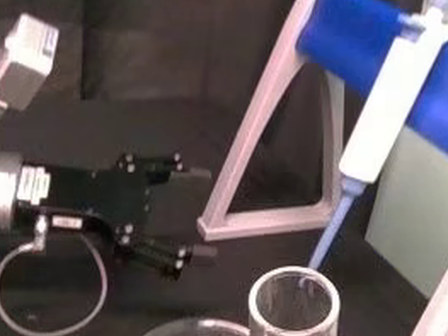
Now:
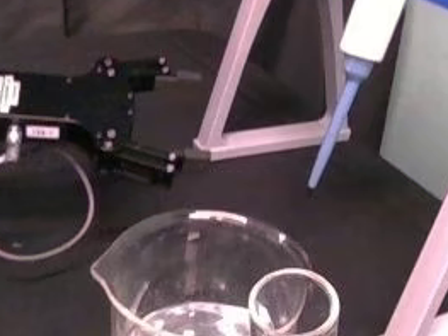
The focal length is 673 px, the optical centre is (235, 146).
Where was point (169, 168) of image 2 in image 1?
[178, 263]
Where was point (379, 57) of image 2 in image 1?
[372, 178]
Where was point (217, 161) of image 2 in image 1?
[219, 240]
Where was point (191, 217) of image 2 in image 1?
[200, 325]
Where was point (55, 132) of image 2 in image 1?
[78, 222]
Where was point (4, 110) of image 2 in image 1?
[35, 201]
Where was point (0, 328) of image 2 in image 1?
out of view
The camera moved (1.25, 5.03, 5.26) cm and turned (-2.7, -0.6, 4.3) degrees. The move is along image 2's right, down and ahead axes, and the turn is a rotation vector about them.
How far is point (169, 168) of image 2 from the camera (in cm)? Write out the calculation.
Match in image 1: (178, 263)
Lens distortion: small
Corrected for the turn = (178, 263) rotated by (2.7, 0.6, -4.3) degrees = (193, 234)
Parallax in y = 234 − 168 = 66 px
Pixels from centre = 234 − 146 = 88 px
Depth = (focal length × move down − pixels from centre × move ahead) / parallax = (673 × 5.03 − 88 × 5.26) / 66 = (3385.19 − 462.88) / 66 = 2922.31 / 66 = 44.3 cm
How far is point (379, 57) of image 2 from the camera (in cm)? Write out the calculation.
Match in image 1: (372, 178)
Lens distortion: small
Corrected for the turn = (372, 178) rotated by (2.7, 0.6, -4.3) degrees = (380, 136)
Parallax in y = 136 − 57 = 79 px
Pixels from centre = 136 − 146 = -10 px
Depth = (focal length × move down − pixels from centre × move ahead) / parallax = (673 × 5.03 − (-10) × 5.26) / 79 = (3385.19 − (-52.6)) / 79 = 3437.79 / 79 = 43.5 cm
